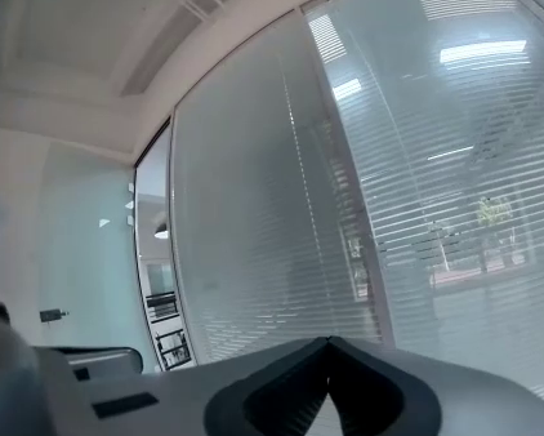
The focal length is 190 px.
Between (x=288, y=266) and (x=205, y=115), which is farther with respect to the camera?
(x=205, y=115)

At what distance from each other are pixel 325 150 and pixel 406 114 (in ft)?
0.987

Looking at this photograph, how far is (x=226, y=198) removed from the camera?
3.202ft

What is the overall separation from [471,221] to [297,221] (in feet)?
1.856

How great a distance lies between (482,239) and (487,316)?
0.754ft

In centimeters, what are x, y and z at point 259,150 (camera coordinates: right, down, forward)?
(-6.0, -29.8, 87.2)

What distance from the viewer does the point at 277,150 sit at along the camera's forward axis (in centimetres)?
80.6

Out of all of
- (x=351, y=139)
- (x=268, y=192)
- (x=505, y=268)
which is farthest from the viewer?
(x=268, y=192)

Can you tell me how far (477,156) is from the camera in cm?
35.4

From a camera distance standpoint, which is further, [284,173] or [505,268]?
[284,173]

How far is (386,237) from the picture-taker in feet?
1.643

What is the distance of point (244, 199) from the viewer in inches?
35.23

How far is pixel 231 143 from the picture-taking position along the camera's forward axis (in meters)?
1.005

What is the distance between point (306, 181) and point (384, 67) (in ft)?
1.726

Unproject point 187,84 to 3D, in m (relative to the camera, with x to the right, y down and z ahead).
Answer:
(-0.746, -1.103, 1.513)

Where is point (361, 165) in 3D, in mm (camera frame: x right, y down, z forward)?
(276, -174, 571)

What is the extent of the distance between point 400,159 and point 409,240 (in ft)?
0.827

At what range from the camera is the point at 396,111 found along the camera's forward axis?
0.519m

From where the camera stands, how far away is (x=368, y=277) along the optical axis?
0.522m

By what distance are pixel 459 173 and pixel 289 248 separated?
0.617 meters

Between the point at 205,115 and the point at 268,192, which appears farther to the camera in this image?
the point at 205,115

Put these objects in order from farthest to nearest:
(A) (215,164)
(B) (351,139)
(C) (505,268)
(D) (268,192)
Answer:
(A) (215,164)
(D) (268,192)
(B) (351,139)
(C) (505,268)

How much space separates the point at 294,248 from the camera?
2.309ft
